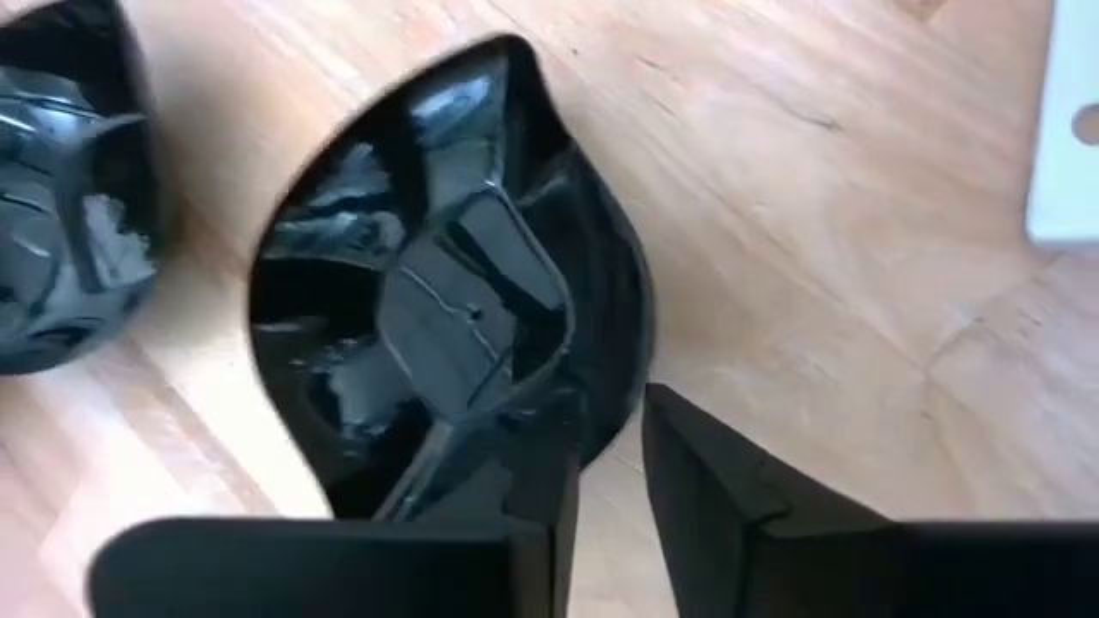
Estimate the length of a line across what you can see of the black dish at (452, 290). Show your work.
True span ≈ 7.7 cm
Edges: (272, 396), (617, 204)
Apparent span = sqrt((617 - 272)^2 + (396 - 204)^2) = 395 px
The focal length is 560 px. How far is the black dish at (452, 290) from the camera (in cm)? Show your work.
Depth = focal length * true span / apparent span = 560 * 7.7 / 395 = 10.9 cm
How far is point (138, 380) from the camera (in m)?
0.164
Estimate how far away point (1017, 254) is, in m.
0.099
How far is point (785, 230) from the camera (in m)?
0.111
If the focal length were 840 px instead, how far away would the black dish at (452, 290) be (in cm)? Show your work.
Depth = focal length * true span / apparent span = 840 * 7.7 / 395 = 16.4 cm
